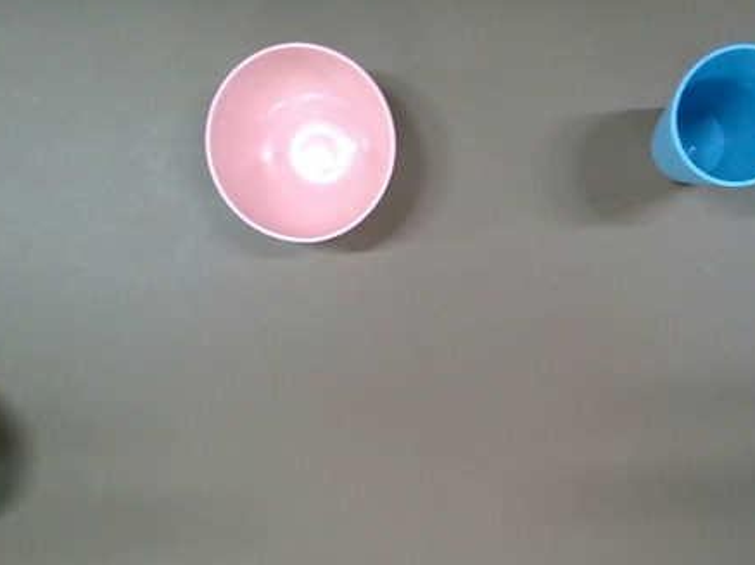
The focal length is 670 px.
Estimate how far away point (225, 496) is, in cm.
57.8
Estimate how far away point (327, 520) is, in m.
0.577
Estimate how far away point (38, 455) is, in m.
0.582
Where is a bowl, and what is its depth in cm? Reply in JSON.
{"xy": [299, 123], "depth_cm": 51.4}
